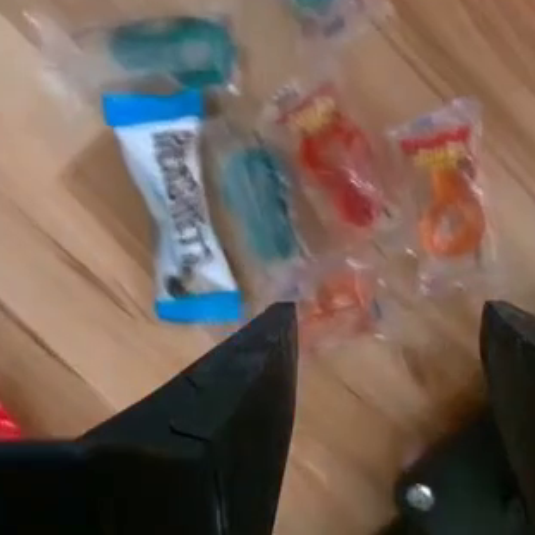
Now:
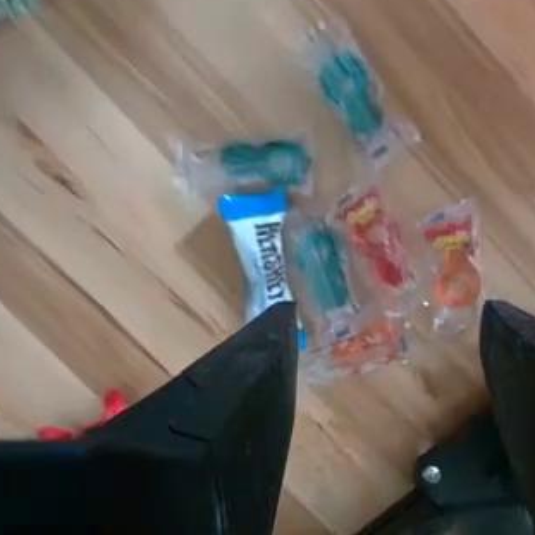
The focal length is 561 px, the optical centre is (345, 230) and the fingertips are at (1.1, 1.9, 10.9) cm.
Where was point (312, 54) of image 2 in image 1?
out of view
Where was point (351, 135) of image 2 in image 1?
[295, 6]
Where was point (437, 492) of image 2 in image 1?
[431, 525]
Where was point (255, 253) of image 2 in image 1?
[154, 176]
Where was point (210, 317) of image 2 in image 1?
[112, 279]
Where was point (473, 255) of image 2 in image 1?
[473, 179]
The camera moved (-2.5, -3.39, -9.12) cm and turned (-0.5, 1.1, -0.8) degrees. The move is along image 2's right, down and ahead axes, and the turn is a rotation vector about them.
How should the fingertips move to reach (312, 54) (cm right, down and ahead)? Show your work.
Same point in image 1: out of view, so can't triangulate
Depth by eye ≈ 28.9 cm
Right of the camera = (x − centre x) × depth / focal length = (312 − 345) × 28.9 / 561 = -1.7 cm
Down from the camera = (y − centre y) × depth / focal length = (54 − 230) × 28.9 / 561 = -9.1 cm
Offset = (right, down, depth) − fingertips = (-1.7, -9.1, 28.9) − (1.1, 1.9, 10.9) = (-2.8, -11.0, 18.0) cm
Is that point where the fingertips would close? no
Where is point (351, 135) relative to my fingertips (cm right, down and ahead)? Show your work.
Same point in image 1: (295, 6)
Lens distortion: small
With the camera's turn undone = (295, 6) rotated by (0.5, -1.1, 0.8) degrees = (287, -1)
Shift in y = -1 − 135 = -136 px
Pixels from centre = -1 − 230 = -231 px
Depth = (focal length × move down − pixels from centre × move ahead) / shift = (561 × (-3.39) − (-231) × (-9.12)) / (-136) = (-1901.79 − 2106.72) / (-136) = -4008.51 / (-136) = 29.5 cm
Right of the camera = (x − centre x) × depth / focal length = (351 − 345) × 29.5 / 561 = 0.3 cm
Down from the camera = (y − centre y) × depth / focal length = (135 − 230) × 29.5 / 561 = -5.0 cm
Offset = (right, down, depth) − fingertips = (0.3, -5.0, 29.5) − (1.1, 1.9, 10.9) = (-0.8, -6.9, 18.6) cm
Is that point where the fingertips would close? no
